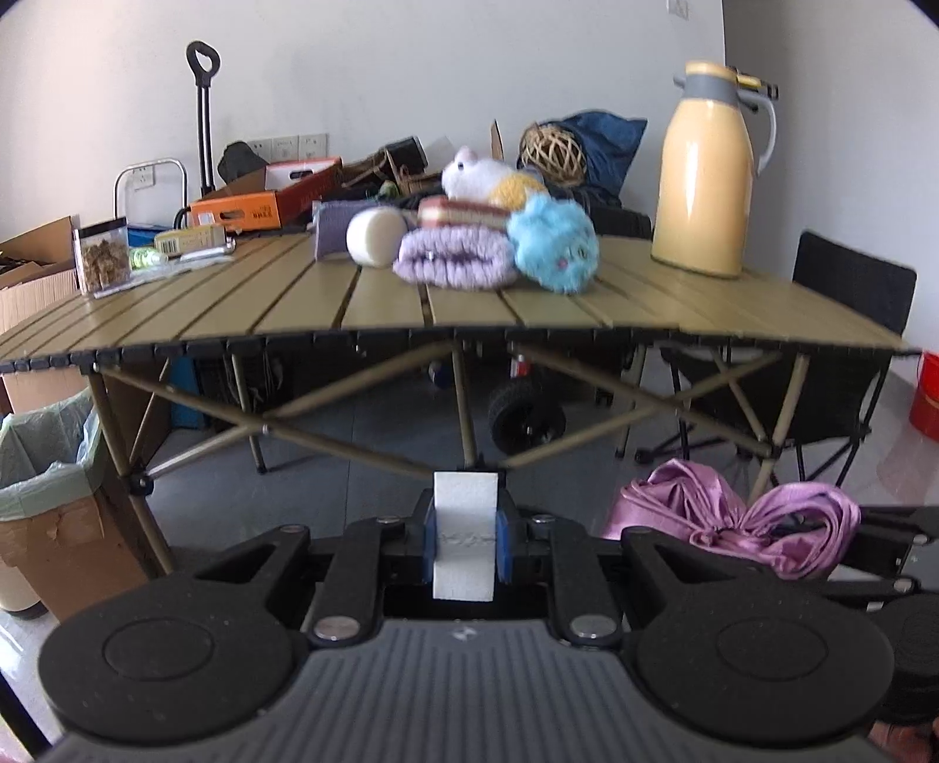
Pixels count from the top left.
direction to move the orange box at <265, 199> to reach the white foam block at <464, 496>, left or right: right
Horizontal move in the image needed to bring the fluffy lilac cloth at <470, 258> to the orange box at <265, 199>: left.
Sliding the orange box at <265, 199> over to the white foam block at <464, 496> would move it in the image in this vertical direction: down.
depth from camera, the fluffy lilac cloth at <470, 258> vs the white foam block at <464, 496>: farther
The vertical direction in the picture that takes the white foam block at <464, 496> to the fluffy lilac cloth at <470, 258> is up.
